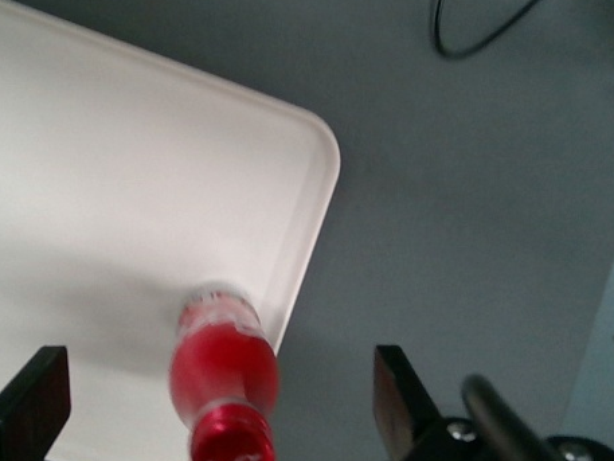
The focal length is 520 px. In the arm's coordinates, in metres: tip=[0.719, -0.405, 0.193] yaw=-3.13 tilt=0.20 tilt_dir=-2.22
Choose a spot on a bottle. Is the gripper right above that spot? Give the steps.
Bottle: pixel (225, 364)
Going straight down, the gripper lands at: (200, 266)
Error right in the picture ≈ 0.006 m
Error up in the picture ≈ -0.021 m
Picture right, in the arm's axes = (cos(yaw), sin(yaw)) = (cos(-3.13), sin(-3.13)) = (-1.000, -0.012)
Picture up, in the arm's axes = (-sin(yaw), cos(yaw)) = (0.012, -1.000)
Move = error right × picture right + error up × picture up = 0.006 × (-1.000, -0.012) + (-0.021) × (0.012, -1.000) = (-0.006, 0.021) m
Goal = tip + move = (0.719, -0.405) + (-0.006, 0.021) = (0.713, -0.384) m
Length of the move = √((-0.006)² + 0.021²) = 0.022 m
Lined up (within 0.02 m)? 0.022 ≥ 0.02, so no
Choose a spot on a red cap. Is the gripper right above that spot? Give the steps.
Red cap: pixel (231, 438)
Going straight down, the gripper lands at: (200, 266)
Error right in the picture ≈ 0.005 m
Error up in the picture ≈ -0.027 m
Picture right, in the arm's axes = (cos(yaw), sin(yaw)) = (cos(-3.13), sin(-3.13)) = (-1.000, -0.012)
Picture up, in the arm's axes = (-sin(yaw), cos(yaw)) = (0.012, -1.000)
Move = error right × picture right + error up × picture up = 0.005 × (-1.000, -0.012) + (-0.027) × (0.012, -1.000) = (-0.005, 0.027) m
Goal = tip + move = (0.719, -0.405) + (-0.005, 0.027) = (0.714, -0.378) m
Length of the move = √((-0.005)² + 0.027²) = 0.027 m
Lined up (within 0.02 m)? 0.027 ≥ 0.02, so no
